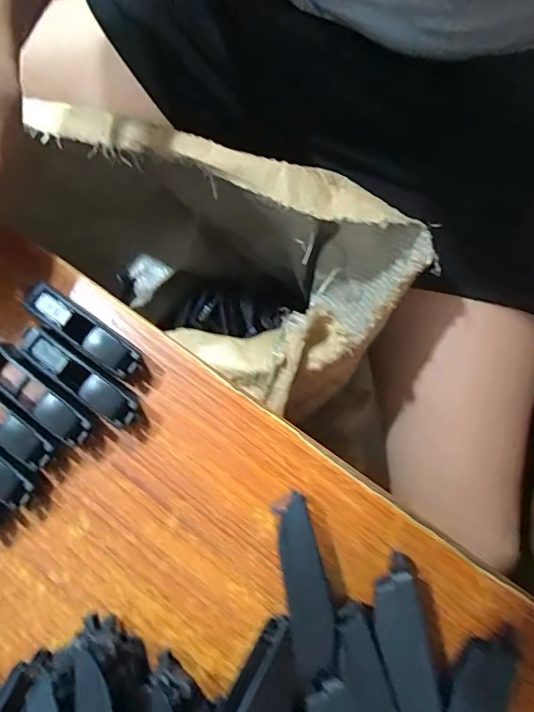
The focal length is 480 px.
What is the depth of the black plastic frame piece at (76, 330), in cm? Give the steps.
Edge pixels: (29, 292), (137, 371)
Actual span ≈ 6.5 cm
Span in the image = √((137 − 29)² + (371 − 292)²) = 134 px
Depth = focal length × actual span ÷ span in the image = 480 × 6.5 ÷ 134 = 23.3 cm
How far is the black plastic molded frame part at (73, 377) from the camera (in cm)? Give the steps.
Edge pixels: (24, 334), (137, 420)
Actual span ≈ 6.7 cm
Span in the image = √((137 − 24)² + (420 − 334)²) = 142 px
Depth = focal length × actual span ÷ span in the image = 480 × 6.7 ÷ 142 = 22.6 cm
